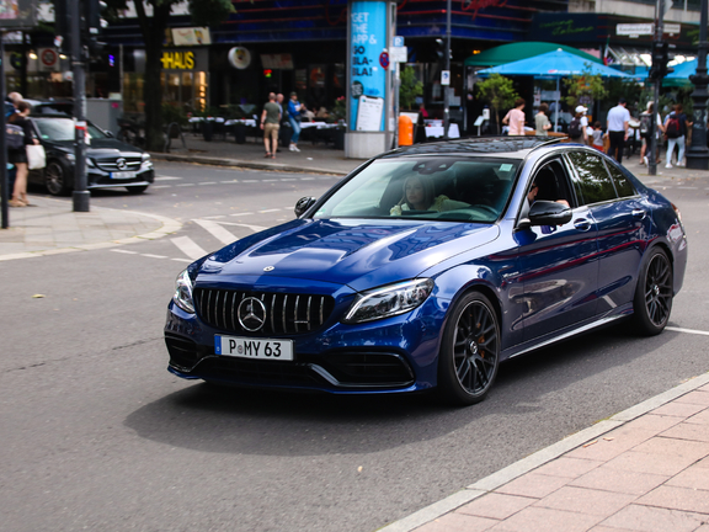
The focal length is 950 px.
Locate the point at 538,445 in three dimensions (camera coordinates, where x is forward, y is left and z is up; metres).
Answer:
(4.86, -0.94, -0.92)

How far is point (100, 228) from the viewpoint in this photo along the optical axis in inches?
570

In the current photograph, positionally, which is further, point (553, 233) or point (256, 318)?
point (553, 233)

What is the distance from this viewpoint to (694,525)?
3.63 metres

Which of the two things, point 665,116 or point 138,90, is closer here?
point 665,116

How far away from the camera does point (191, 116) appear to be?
1572 inches

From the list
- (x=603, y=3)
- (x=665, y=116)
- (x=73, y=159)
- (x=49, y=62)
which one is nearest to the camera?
(x=73, y=159)

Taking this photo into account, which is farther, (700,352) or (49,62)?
(49,62)

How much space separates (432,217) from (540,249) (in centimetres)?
72

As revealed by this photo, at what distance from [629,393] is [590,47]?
116ft

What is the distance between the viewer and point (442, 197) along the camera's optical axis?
6.30 m

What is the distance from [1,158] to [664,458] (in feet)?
38.7

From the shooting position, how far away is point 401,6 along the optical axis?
3567 cm

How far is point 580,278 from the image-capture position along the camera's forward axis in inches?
256

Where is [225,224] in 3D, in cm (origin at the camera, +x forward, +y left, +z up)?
(1533, 207, 66)

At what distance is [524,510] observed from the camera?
383 cm

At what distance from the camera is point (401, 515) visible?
12.9 feet

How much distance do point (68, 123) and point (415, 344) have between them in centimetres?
1689

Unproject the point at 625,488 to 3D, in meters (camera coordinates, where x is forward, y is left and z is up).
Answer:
(4.06, -1.16, -0.95)

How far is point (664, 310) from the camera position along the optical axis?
7594mm

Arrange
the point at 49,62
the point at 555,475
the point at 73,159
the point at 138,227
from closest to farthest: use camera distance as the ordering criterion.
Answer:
the point at 555,475, the point at 138,227, the point at 73,159, the point at 49,62

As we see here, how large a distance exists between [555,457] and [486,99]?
1274 inches

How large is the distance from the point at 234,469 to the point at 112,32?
149 feet
